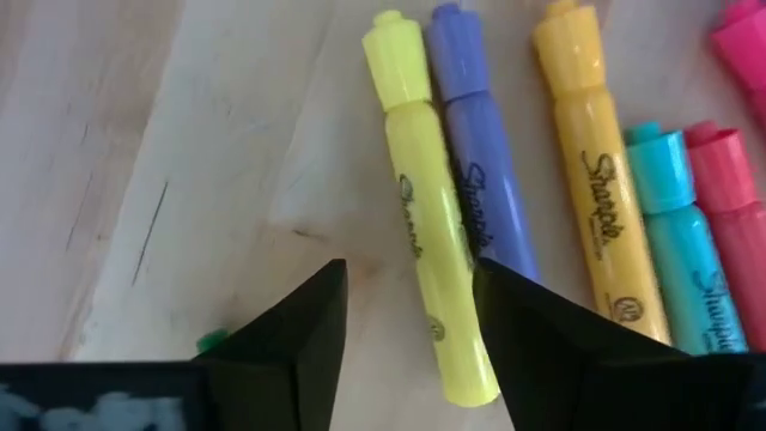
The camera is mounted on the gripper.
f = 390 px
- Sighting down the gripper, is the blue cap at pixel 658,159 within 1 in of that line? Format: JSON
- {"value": false}
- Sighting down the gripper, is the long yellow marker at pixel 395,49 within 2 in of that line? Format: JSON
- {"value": false}
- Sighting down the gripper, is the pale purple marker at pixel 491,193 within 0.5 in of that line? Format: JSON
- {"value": false}
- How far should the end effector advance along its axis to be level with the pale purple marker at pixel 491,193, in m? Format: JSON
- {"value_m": 0.018}
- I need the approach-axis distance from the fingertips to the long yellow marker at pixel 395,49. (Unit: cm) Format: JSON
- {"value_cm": 2.7}
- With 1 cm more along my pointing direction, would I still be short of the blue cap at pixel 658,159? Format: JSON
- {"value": true}
